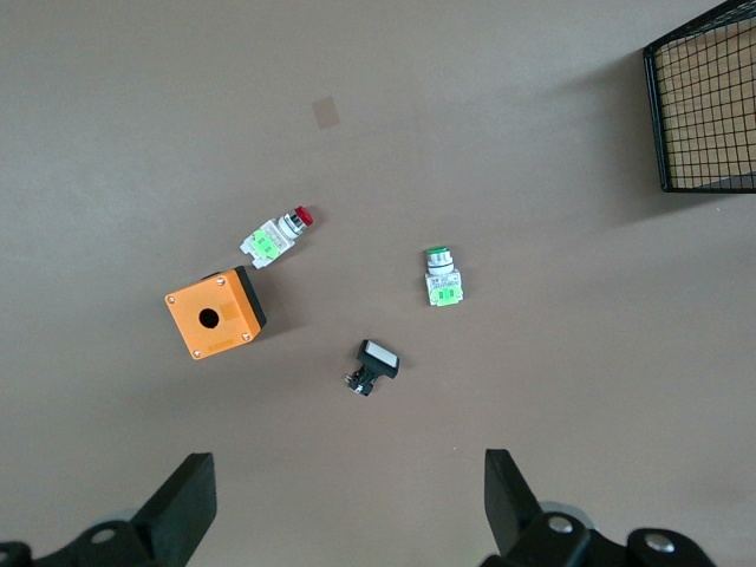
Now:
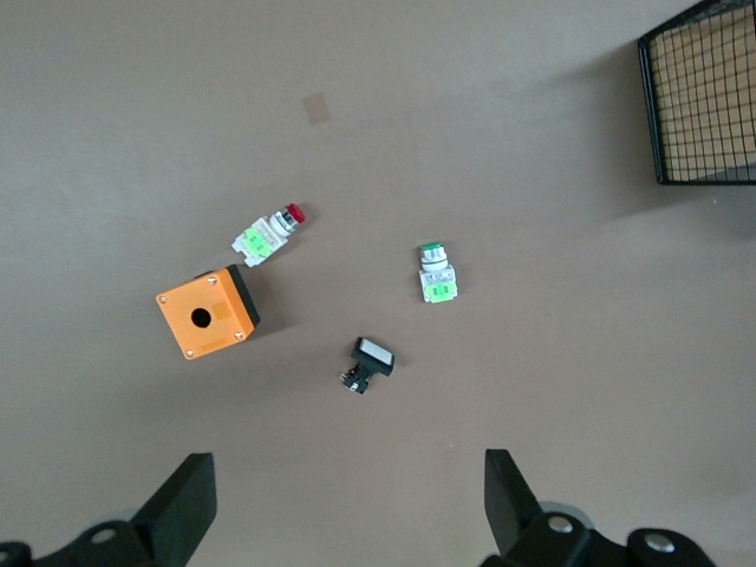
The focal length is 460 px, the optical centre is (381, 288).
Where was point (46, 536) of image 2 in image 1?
[46, 537]
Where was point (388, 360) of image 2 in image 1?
[392, 363]
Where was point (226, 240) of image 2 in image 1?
[234, 241]
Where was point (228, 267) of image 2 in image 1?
[236, 268]
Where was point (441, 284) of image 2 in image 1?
[446, 287]
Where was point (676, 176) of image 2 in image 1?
[680, 183]
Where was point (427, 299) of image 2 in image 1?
[432, 302]
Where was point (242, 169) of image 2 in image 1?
[251, 172]
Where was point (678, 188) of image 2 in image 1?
[682, 195]
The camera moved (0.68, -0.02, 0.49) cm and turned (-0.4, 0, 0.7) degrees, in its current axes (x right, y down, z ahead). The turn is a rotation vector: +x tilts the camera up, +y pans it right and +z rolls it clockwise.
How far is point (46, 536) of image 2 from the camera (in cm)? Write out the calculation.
In image 1: (46, 537)
Lens distortion: small
Corrected for the turn = (46, 537) rotated by (0.4, 0, -0.7) degrees = (50, 537)
Shift in x = 50 − 46 = 4 px, too small to triangulate
Estimated depth ≈ 61.6 cm
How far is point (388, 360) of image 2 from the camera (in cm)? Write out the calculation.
In image 1: (392, 363)
Lens distortion: small
Corrected for the turn = (392, 363) rotated by (0.4, 0, -0.7) degrees = (393, 360)
Shift in x = 393 − 388 = 5 px, too small to triangulate
Estimated depth ≈ 53.3 cm
